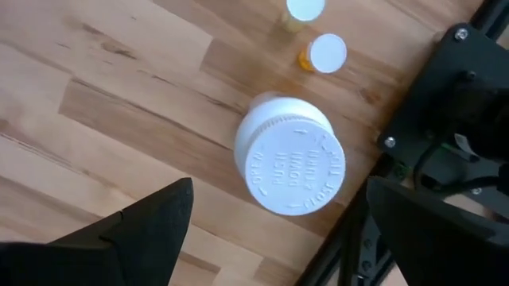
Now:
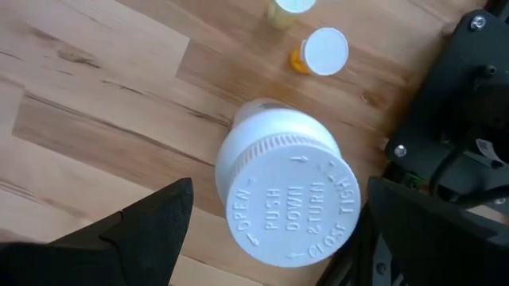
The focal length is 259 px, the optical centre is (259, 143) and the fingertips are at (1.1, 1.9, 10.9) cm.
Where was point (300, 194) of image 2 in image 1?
[300, 158]
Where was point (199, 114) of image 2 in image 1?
[218, 102]
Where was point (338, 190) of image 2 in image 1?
[328, 156]
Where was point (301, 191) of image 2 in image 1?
[301, 155]
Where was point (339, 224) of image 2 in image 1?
[328, 183]
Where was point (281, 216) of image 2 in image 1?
[285, 174]
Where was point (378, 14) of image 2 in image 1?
[377, 23]
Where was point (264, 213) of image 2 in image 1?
[273, 171]
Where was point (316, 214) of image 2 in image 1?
[311, 174]
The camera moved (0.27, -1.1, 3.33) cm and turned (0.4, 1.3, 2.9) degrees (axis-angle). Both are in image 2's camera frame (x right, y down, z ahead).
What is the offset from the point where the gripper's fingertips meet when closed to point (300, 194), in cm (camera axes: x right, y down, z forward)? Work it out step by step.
Same point in image 1: (300, 158)
Lens distortion: small
Without the rotation = (300, 158) rotated by (-0.4, -1.3, -2.9) degrees = (295, 158)
Parallax in y = 158 - 194 = -36 px
Pixels from centre = 158 - 143 = 15 px
Depth = (focal length * move down - pixels from centre * move ahead) / parallax = (259 * (-1.1) - 15 * 3.33) / (-36) = (-284.9 - 49.95) / (-36) = -334.85 / (-36) = 9.3 cm
Right of the camera = (x - centre x) * depth / focal length = (300 - 259) * 9.3 / 259 = 1.5 cm
Down from the camera = (y - centre y) * depth / focal length = (194 - 143) * 9.3 / 259 = 1.8 cm
From the fingertips = (right, down, depth) - fingertips = (1.5, 1.8, 9.3) - (1.1, 1.9, 10.9) = (0.4, -0.1, -1.6) cm
Between the fingers? yes
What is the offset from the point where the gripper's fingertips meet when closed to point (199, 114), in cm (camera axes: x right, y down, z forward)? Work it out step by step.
Same point in image 1: (218, 102)
Lens distortion: small
Without the rotation = (218, 102) rotated by (-0.4, -1.3, -2.9) degrees = (210, 106)
Parallax in x = 210 - 199 = 11 px
Pixels from centre = 210 - 259 = -49 px
Depth = (focal length * move right - pixels from centre * move ahead) / parallax = (259 * 0.27 - (-49) * 3.33) / 11 = (69.93 - (-163.17)) / 11 = 233.1 / 11 = 21.2 cm
Right of the camera = (x - centre x) * depth / focal length = (199 - 259) * 21.2 / 259 = -4.9 cm
Down from the camera = (y - centre y) * depth / focal length = (114 - 143) * 21.2 / 259 = -2.4 cm
From the fingertips = (right, down, depth) - fingertips = (-4.9, -2.4, 21.2) - (1.1, 1.9, 10.9) = (-6.0, -4.3, 10.3) cm
Between the fingers? no
